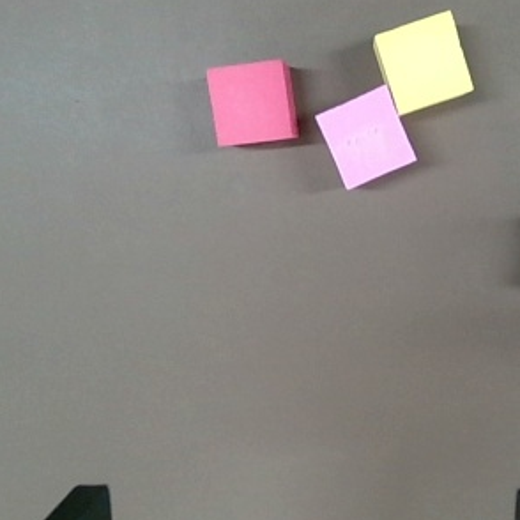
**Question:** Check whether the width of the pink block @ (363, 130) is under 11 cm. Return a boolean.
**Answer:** true

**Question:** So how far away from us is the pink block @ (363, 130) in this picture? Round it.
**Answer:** 21 in

